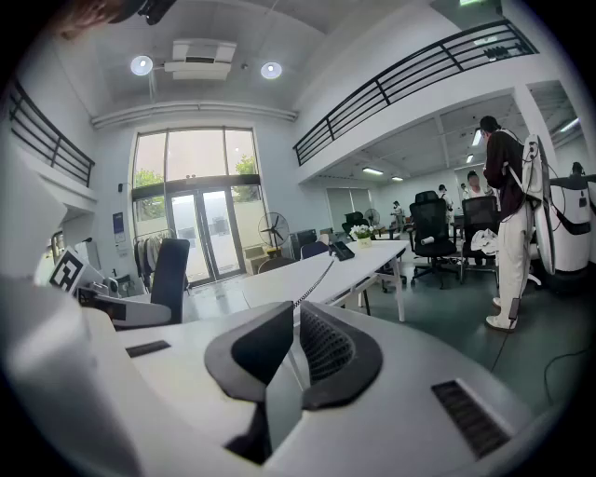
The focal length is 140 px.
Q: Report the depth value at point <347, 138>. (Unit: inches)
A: about 99.5 in
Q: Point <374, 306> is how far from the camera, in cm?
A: about 132.6 cm
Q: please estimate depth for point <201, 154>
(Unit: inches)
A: about 121.5 in
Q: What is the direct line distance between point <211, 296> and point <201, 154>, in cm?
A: about 359.3 cm
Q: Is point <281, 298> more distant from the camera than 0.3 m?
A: yes
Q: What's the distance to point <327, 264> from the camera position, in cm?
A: about 89.4 cm
